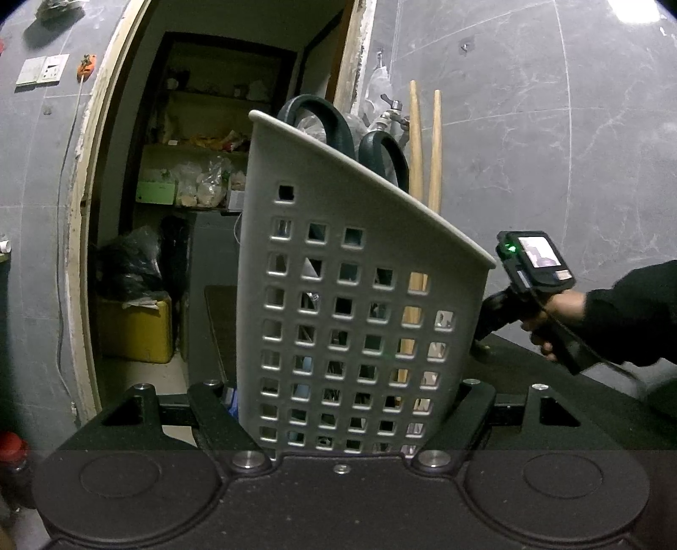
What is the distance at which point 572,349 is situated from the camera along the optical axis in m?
0.279

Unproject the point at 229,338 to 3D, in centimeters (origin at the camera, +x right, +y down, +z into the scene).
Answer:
(-13.0, 5.3, 34.7)

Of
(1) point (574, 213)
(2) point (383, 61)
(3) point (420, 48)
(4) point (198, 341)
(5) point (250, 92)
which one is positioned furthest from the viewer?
(5) point (250, 92)

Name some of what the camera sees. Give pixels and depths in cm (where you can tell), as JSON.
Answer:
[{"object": "dark tabletop", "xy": [529, 360], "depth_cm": 42.4}, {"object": "white perforated caddy", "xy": [360, 305]}]

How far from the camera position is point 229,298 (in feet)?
1.655

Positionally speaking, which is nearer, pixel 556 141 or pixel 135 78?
pixel 556 141

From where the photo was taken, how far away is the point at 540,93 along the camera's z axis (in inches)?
16.50

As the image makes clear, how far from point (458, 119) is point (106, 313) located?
171.2 centimetres

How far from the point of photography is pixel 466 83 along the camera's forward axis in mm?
578

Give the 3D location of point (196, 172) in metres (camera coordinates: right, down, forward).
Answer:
(-0.929, -0.769, 1.768)

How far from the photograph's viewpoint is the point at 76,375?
0.640m

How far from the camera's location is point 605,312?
237 millimetres

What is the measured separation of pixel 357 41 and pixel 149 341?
1.635 m

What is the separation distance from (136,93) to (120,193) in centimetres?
65.4

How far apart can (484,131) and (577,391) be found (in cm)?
52.7

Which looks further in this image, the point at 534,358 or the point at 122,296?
the point at 122,296

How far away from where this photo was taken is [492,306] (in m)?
0.350

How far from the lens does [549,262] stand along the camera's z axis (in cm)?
32.1
